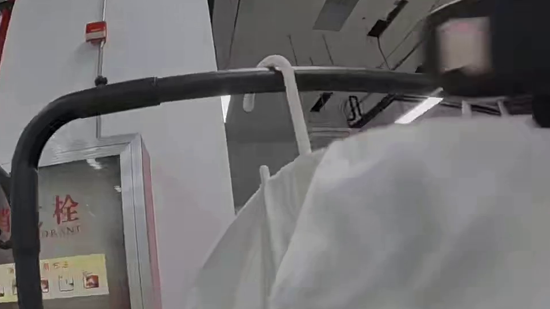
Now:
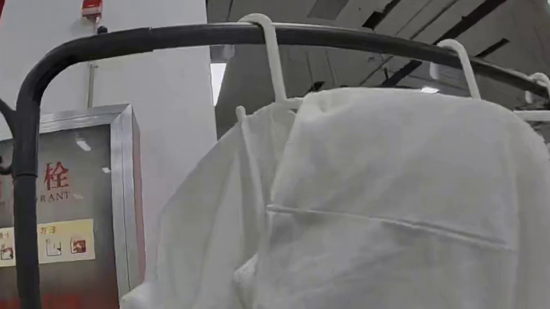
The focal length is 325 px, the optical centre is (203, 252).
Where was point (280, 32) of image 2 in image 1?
[299, 77]
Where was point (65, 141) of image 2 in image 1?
[75, 173]
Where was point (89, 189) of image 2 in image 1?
[101, 223]
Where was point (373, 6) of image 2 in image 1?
[377, 15]
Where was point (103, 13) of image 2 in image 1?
[107, 38]
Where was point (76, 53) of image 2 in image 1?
[77, 108]
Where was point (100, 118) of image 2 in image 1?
[109, 149]
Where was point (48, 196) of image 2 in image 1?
[58, 230]
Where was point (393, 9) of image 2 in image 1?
[397, 17]
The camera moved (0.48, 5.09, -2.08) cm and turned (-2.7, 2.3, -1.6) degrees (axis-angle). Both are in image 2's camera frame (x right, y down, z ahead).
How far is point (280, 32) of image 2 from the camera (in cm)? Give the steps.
Match in image 1: (299, 77)
Lens distortion: too large to triangulate
Estimated depth ≈ 25.2 cm
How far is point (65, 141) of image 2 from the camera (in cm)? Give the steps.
Match in image 1: (75, 173)
Lens distortion: too large to triangulate
Estimated depth ≈ 93.3 cm
